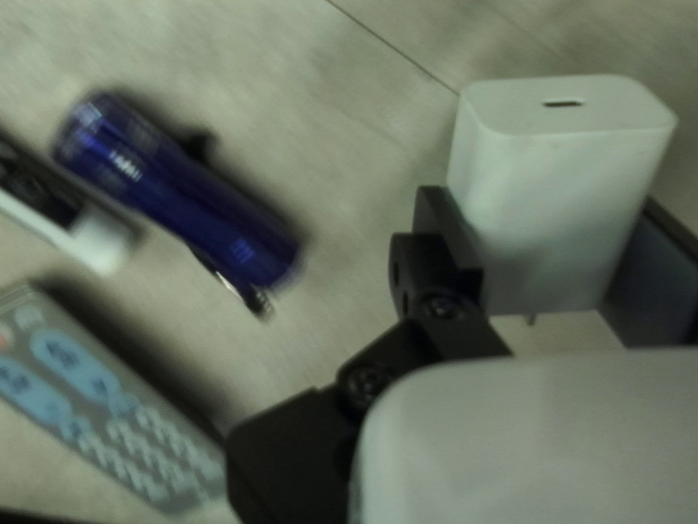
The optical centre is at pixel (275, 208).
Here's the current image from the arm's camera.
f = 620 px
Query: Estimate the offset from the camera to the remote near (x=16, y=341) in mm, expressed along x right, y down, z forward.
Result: -91, 46, 217
